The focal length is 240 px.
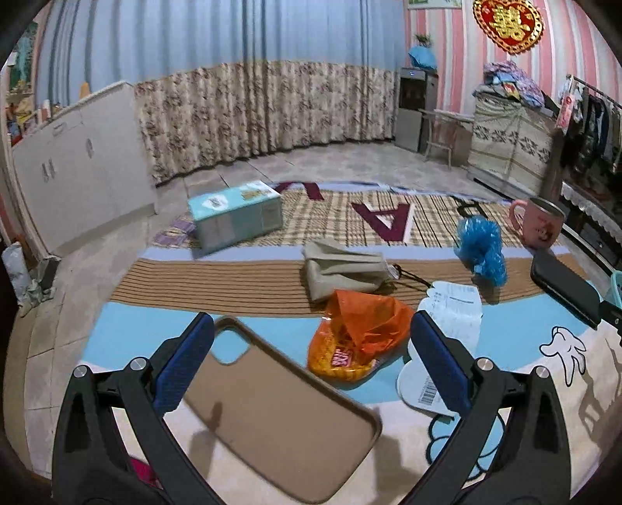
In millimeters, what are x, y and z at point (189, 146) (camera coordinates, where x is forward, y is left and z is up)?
(1785, 1067, 885)

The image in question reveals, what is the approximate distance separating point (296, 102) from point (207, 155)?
101.0 centimetres

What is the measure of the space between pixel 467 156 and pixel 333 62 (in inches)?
68.24

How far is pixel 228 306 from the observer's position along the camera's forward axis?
8.05 inches

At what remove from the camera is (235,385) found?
0.475 ft

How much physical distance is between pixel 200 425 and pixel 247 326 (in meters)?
0.089

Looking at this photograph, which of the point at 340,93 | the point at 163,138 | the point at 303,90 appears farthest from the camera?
the point at 340,93

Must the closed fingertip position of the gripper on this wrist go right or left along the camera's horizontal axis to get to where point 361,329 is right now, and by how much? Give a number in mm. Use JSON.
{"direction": "right", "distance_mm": 36}

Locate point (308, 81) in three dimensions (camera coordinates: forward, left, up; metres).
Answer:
(1.988, 0.019, 1.653)

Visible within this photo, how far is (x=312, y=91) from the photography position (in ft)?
6.797

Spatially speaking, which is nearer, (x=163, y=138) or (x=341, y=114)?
(x=163, y=138)

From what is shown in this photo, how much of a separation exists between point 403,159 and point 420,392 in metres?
2.450

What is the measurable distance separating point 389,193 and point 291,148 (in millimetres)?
2259

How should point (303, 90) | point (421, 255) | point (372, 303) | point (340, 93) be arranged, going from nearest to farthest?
point (372, 303) < point (421, 255) < point (303, 90) < point (340, 93)

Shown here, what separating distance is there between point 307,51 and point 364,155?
1.241m

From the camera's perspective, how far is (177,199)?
1.539 meters

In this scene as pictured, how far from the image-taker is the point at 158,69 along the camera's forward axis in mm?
1237

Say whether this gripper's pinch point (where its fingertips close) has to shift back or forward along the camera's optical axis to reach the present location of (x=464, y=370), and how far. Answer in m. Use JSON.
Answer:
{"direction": "back", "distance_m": 0.070}

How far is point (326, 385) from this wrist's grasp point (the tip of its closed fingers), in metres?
0.059

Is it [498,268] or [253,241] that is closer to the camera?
[498,268]

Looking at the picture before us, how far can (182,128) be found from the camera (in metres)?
1.667

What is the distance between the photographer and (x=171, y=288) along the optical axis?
219 millimetres

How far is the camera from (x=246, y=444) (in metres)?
0.109

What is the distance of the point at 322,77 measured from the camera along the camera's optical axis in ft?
6.622

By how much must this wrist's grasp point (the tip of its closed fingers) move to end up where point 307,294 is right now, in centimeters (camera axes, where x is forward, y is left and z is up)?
(8.8, 0.3, -0.9)

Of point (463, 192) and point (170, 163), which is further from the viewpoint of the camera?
point (170, 163)

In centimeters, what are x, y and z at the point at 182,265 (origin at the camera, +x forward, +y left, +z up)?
(24.8, 14.7, -2.1)
